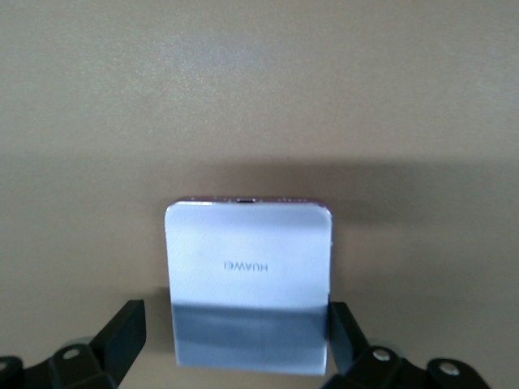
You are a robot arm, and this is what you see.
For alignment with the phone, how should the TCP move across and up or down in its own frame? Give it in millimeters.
right 5 / up 23
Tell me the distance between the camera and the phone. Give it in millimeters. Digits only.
139
